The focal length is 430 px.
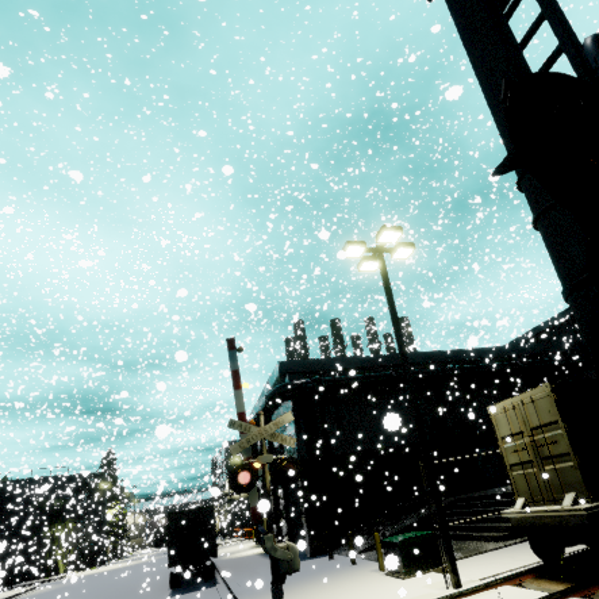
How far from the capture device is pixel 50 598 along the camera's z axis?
1264 inches

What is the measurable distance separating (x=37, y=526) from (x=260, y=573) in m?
52.4

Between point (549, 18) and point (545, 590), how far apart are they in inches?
418

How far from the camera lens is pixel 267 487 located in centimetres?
1175

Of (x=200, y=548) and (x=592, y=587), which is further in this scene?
(x=200, y=548)

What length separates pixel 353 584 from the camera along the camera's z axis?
42.9 feet

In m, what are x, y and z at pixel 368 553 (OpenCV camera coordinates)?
(3.35, 11.95, 19.58)

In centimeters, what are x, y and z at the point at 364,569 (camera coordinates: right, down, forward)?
(247, 991, 1527)

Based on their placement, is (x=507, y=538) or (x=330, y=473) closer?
(x=507, y=538)

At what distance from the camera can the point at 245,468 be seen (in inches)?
460

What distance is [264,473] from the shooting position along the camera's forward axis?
1191cm

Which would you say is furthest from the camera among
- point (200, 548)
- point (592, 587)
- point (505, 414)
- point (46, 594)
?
point (46, 594)

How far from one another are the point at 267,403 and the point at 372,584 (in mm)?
14803

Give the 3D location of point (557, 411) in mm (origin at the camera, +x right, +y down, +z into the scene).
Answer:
(5992, 2612, 9212)

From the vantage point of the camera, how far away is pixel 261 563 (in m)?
24.3

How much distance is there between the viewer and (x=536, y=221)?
3.24 m

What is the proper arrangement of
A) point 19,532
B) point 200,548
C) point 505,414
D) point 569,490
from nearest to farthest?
point 569,490
point 505,414
point 200,548
point 19,532

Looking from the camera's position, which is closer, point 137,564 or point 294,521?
point 294,521

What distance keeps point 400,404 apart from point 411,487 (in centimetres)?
505

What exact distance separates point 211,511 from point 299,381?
8030 mm

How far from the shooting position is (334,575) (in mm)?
15473

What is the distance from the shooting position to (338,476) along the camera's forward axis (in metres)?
24.8

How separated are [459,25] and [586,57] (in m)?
3.44
